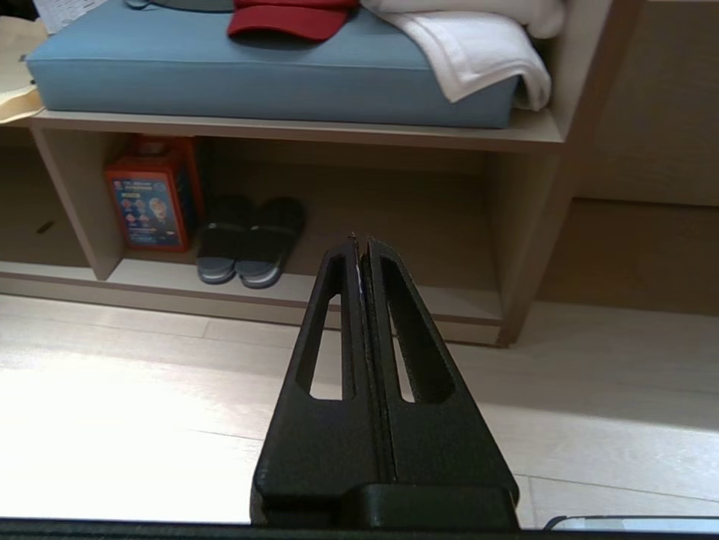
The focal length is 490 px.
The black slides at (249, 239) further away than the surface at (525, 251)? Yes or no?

Yes.

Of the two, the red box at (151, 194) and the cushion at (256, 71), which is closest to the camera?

The cushion, it seems.

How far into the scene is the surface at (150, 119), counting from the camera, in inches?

Its depth is about 28.3 inches.

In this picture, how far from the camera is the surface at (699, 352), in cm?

Somewhere near 96.7 centimetres.

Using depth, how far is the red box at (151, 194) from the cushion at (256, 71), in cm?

Around 39.3 centimetres, point to point.

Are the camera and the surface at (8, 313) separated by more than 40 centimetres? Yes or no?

Yes.

